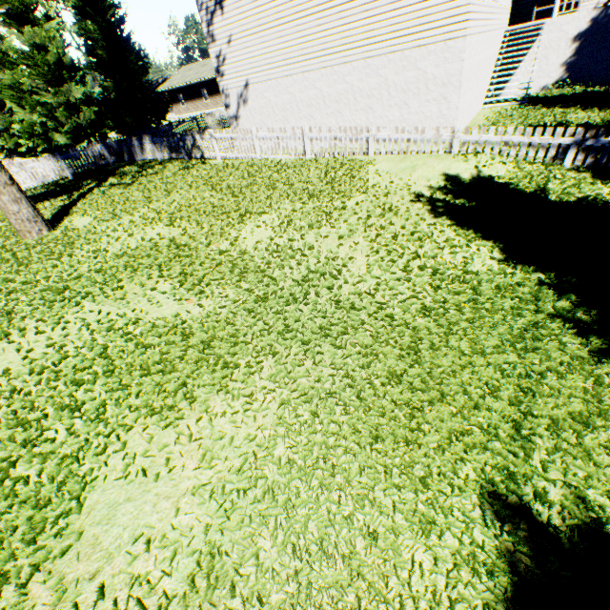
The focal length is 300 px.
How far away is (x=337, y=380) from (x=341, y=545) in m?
1.53

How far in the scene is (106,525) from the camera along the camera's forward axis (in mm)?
2668

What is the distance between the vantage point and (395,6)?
30.3ft

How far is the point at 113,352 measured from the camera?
4.27m

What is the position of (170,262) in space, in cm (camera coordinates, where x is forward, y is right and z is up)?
(621, -274, 86)

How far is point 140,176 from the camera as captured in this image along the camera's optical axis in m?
14.6

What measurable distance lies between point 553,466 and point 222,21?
55.0 ft

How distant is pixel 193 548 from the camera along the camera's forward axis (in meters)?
2.44

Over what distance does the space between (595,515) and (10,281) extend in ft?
33.1

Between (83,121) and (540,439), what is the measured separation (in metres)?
33.4

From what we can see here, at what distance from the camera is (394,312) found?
4.25 meters

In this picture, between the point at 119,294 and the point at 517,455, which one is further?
the point at 119,294

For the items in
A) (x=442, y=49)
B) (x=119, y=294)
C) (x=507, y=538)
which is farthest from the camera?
(x=442, y=49)

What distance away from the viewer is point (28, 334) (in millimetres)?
5020

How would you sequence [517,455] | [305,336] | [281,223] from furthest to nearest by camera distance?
[281,223] > [305,336] > [517,455]

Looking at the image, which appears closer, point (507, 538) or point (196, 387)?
point (507, 538)

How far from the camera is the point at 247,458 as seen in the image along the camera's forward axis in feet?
9.66

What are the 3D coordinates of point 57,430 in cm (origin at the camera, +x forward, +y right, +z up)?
(342, -277, -140)

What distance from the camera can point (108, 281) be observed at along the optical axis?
5891 millimetres

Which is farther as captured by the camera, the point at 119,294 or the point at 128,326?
the point at 119,294

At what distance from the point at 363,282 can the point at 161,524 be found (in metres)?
3.87

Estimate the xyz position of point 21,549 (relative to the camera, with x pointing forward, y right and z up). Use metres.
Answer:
(2.55, -2.37, -2.05)

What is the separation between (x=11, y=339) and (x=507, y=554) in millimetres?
6792
